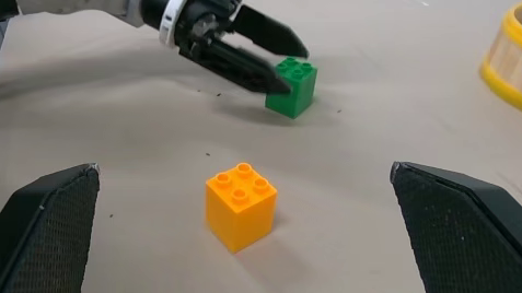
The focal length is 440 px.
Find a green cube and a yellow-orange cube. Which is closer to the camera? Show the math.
Green cube: at (296, 84), depth: about 35.6 cm
Yellow-orange cube: at (241, 207), depth: about 24.2 cm
Compare the depths: 24.2 < 35.6
Closer to the camera: yellow-orange cube
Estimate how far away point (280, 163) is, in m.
0.332
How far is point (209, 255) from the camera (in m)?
0.264
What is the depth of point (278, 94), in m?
0.360
